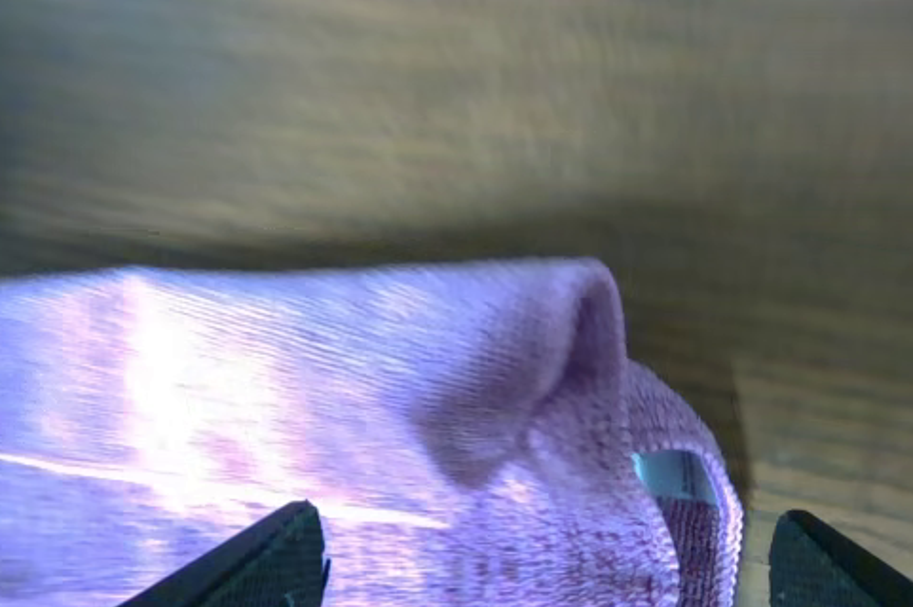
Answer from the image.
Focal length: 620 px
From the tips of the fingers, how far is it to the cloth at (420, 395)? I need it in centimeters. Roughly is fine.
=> Around 6 cm.
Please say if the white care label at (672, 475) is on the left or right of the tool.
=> Right.
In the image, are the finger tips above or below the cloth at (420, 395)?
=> Below.
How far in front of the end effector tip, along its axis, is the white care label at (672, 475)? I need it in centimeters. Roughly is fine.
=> Around 4 cm.
